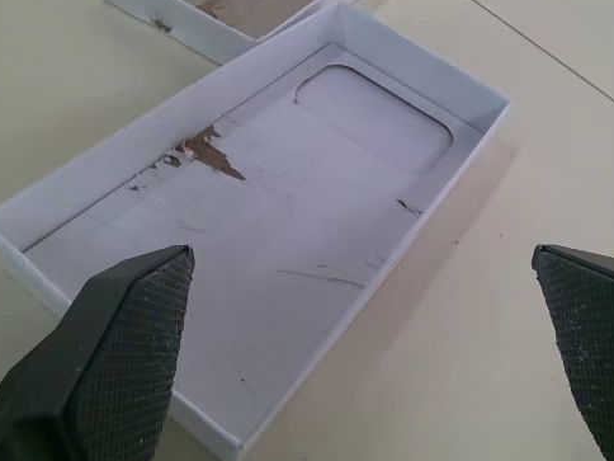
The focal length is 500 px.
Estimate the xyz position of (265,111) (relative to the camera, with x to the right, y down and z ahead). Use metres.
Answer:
(-0.021, -0.060, 0.251)

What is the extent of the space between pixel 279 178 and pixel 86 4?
0.154m

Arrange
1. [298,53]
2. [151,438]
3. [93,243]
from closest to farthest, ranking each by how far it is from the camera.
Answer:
[151,438], [93,243], [298,53]

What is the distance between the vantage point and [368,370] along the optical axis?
0.615 ft

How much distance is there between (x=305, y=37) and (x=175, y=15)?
0.067m

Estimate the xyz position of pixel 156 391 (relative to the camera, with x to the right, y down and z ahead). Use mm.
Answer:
(-24, 26, 82)

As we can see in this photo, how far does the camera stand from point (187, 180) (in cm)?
21.7

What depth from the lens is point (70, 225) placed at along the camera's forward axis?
192 mm

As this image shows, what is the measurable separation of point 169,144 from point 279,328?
9.4 cm

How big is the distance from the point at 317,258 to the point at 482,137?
0.346ft

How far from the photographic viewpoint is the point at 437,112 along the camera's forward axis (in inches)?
10.85

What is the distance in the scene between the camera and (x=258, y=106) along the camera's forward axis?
0.252 metres

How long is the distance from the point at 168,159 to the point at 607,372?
18.7 cm

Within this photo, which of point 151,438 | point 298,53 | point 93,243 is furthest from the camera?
point 298,53

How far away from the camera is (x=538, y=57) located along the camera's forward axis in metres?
0.331

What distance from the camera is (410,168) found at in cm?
25.0

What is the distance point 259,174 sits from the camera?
228mm

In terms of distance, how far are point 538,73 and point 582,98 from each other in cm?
3.2

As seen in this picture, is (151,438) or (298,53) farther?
(298,53)

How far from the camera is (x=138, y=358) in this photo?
75mm

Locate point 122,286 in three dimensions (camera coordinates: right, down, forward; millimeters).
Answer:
(-27, 8, 74)

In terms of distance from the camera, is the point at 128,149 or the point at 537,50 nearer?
the point at 128,149

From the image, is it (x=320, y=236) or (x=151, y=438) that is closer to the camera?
(x=151, y=438)
